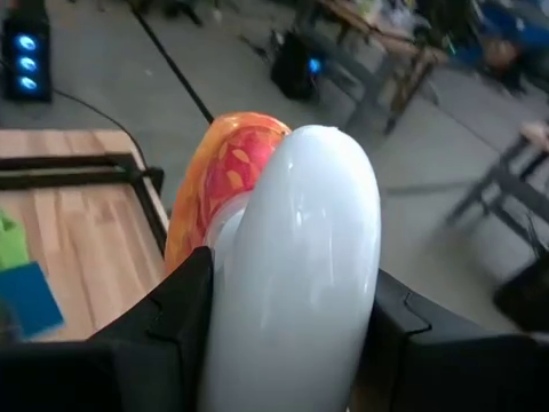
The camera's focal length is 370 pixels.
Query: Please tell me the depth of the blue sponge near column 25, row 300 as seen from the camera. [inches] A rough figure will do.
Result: Maybe 19 in.
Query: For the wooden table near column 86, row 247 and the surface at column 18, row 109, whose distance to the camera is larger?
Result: The surface at column 18, row 109 is the more distant one.
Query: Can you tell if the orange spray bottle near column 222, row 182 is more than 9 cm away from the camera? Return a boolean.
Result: True
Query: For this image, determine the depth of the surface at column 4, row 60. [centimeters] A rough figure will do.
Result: The camera is 190 cm from the surface at column 4, row 60.
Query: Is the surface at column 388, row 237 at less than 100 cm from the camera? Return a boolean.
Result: False
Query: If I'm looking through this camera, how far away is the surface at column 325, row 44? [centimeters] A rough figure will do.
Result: The camera is 359 cm from the surface at column 325, row 44.
